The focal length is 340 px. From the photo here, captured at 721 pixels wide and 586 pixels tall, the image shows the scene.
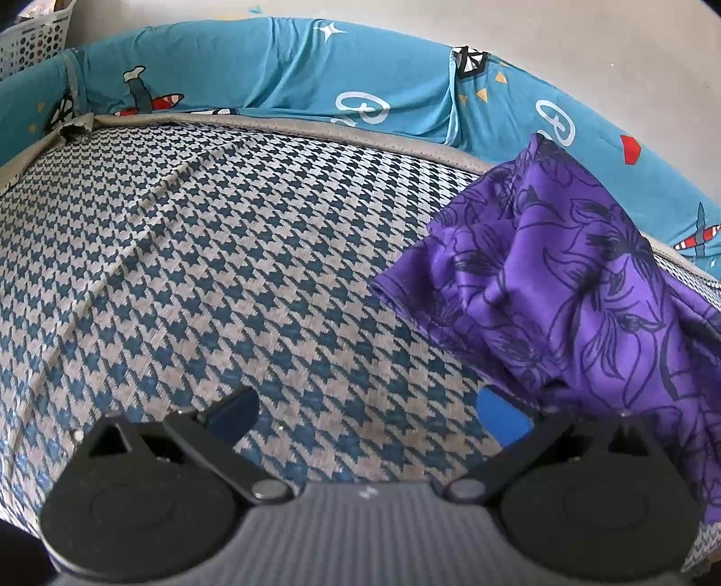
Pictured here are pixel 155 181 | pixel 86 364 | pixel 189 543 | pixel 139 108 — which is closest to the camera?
pixel 189 543

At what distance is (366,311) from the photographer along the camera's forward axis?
0.781ft

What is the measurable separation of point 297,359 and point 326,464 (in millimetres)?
67

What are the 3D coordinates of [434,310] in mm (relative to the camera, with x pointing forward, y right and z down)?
(213, 42, 1)

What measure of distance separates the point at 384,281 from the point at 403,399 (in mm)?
74

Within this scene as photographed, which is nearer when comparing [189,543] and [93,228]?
[189,543]

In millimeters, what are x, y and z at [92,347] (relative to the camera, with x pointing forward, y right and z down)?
(164, -182, 25)

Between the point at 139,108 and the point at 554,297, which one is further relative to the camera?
the point at 139,108

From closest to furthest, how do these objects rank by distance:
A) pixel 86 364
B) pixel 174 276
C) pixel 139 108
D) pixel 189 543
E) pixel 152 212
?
1. pixel 189 543
2. pixel 86 364
3. pixel 174 276
4. pixel 152 212
5. pixel 139 108

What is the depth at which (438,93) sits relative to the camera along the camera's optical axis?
396 mm

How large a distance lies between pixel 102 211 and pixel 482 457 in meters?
0.390

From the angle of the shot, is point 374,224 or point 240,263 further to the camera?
point 374,224

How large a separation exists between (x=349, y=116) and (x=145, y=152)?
0.941 feet

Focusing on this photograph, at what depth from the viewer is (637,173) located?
1.390 feet

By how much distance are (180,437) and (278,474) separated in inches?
3.68

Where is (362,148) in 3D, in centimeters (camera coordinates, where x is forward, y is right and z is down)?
(41.8, -0.9, -21.8)

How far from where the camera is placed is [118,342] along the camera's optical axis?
17.3cm

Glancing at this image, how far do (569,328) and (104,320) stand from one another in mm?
294

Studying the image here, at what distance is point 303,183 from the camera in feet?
1.075

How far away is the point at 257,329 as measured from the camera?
0.683 ft

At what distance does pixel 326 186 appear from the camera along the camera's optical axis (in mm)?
330

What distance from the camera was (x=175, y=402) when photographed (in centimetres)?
16.2

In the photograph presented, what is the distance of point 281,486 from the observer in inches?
2.29
